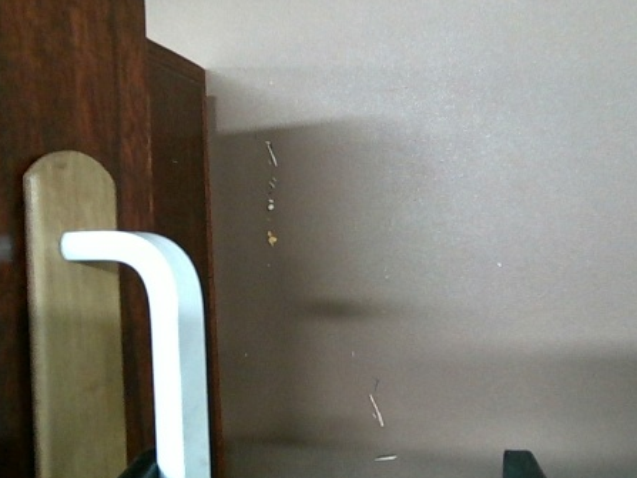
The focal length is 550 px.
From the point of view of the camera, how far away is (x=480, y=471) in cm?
25.5

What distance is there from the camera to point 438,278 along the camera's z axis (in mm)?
263

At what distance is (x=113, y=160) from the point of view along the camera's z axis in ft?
0.60

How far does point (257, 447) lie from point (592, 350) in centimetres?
17.9

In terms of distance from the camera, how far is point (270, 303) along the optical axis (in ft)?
0.97

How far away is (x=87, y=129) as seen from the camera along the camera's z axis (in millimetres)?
175

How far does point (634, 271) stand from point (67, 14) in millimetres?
235

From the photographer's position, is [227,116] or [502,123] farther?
[227,116]

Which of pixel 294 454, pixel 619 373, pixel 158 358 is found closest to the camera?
pixel 158 358

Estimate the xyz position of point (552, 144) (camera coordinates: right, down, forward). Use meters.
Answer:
(0.107, -0.043, 0.243)

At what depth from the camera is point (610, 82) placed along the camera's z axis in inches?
9.20

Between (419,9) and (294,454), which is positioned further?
(294,454)

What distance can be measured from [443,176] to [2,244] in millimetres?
183

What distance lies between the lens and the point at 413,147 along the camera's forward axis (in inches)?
10.52

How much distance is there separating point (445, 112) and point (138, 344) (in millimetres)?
170

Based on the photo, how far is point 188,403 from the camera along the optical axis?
13.9 centimetres

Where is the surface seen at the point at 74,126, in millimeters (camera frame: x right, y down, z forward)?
(-71, -33, 171)

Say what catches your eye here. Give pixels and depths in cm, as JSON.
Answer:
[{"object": "handle", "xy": [181, 390], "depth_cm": 13.8}]
